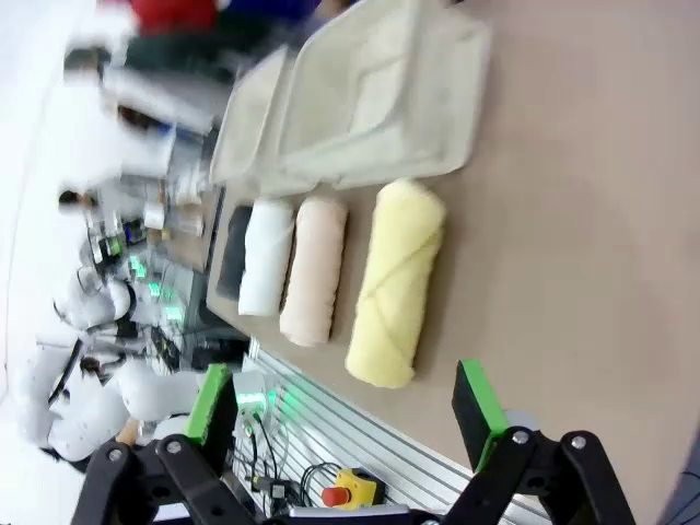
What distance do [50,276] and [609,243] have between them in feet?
15.006

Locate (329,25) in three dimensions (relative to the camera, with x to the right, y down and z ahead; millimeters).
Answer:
(-32, -371, 519)

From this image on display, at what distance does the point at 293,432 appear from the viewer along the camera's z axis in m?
0.925

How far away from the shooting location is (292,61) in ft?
2.014

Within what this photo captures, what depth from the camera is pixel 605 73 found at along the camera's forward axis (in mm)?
301

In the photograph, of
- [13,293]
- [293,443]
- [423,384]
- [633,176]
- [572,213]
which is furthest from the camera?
[13,293]

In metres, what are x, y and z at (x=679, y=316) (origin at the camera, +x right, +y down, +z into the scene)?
(0.260, 0.036, 0.233)

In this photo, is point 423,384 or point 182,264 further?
point 182,264

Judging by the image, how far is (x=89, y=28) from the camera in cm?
330.6

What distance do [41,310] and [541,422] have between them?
14.961 ft

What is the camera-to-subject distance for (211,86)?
1837mm

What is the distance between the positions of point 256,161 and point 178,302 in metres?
1.862

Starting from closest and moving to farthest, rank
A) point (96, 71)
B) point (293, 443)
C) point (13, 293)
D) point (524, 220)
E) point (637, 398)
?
point (637, 398), point (524, 220), point (293, 443), point (96, 71), point (13, 293)

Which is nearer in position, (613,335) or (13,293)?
(613,335)

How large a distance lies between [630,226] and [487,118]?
21.6cm

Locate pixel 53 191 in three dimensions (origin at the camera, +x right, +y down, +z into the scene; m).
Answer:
(-3.197, -0.845, 3.322)

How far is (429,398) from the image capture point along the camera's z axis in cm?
43.0

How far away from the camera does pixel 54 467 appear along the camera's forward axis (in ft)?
9.135

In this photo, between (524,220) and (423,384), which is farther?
(423,384)

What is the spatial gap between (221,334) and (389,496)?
1.696 metres

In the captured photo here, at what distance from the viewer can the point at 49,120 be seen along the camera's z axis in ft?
10.559

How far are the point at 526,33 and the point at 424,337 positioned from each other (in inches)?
15.36

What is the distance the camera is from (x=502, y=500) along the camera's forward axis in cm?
7.2
